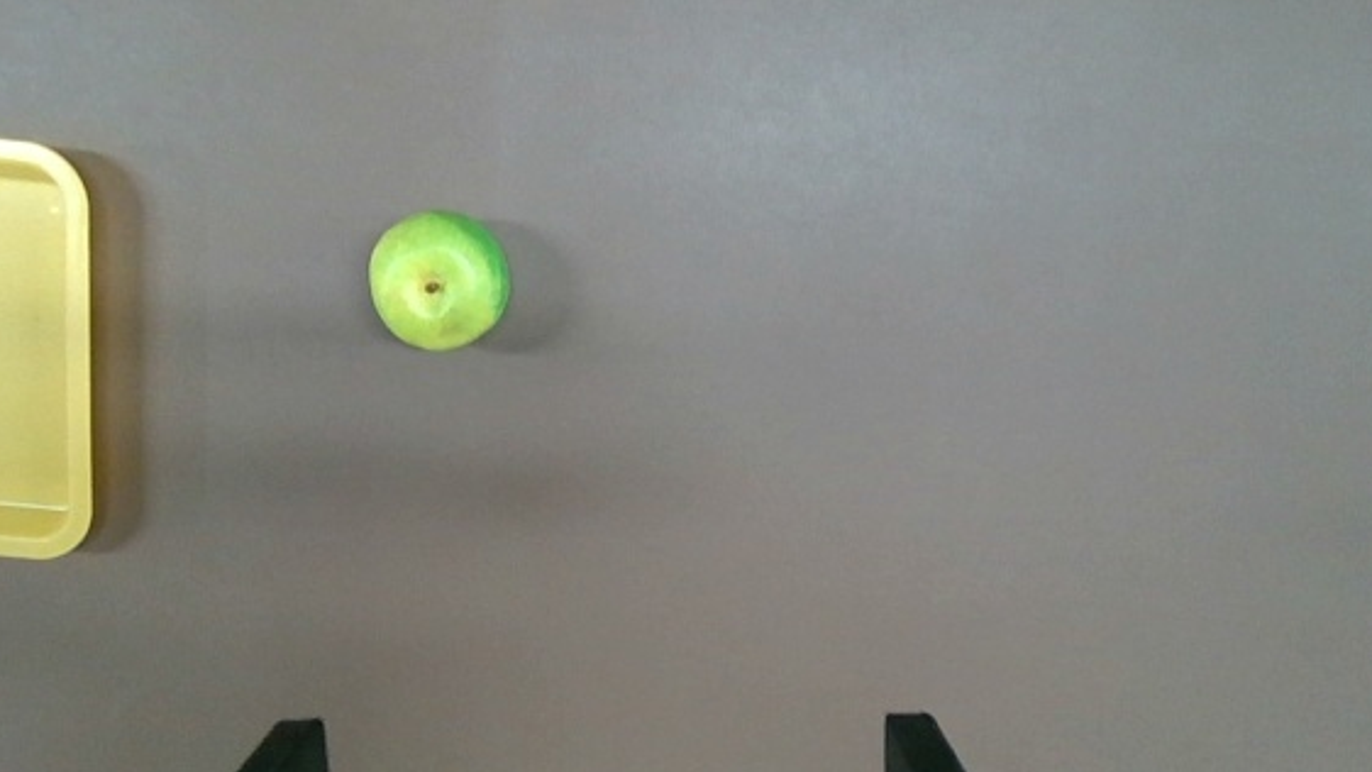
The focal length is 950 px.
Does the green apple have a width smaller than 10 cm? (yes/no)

Yes.

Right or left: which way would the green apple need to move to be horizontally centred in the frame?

right

